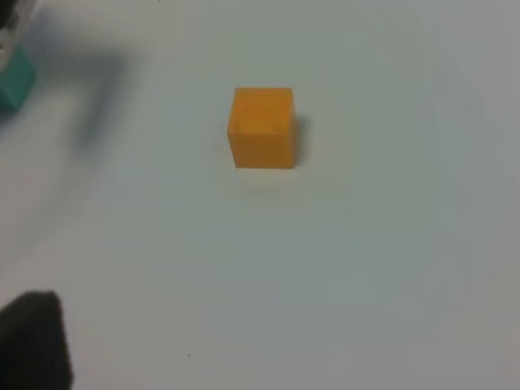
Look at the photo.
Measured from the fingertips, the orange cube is 0.295 meters away.
